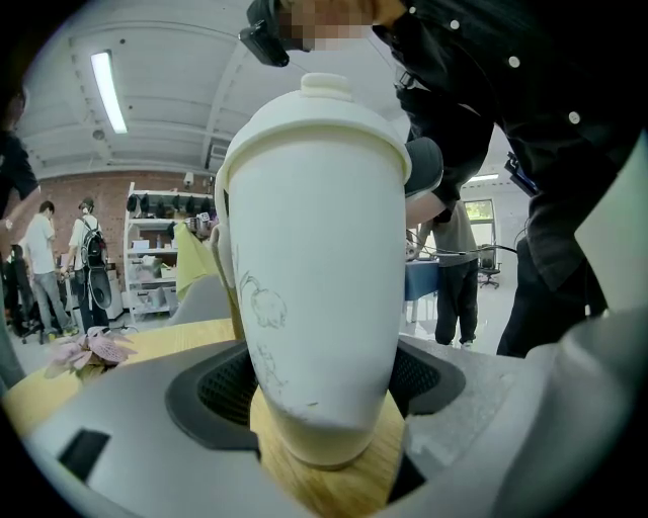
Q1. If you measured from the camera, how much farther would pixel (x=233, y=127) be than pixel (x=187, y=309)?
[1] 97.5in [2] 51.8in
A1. 2

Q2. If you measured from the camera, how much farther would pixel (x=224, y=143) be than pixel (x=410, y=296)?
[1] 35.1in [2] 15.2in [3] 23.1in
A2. 1

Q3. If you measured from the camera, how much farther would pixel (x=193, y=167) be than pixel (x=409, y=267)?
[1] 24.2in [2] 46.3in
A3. 2

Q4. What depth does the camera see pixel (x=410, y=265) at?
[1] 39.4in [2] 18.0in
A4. 1

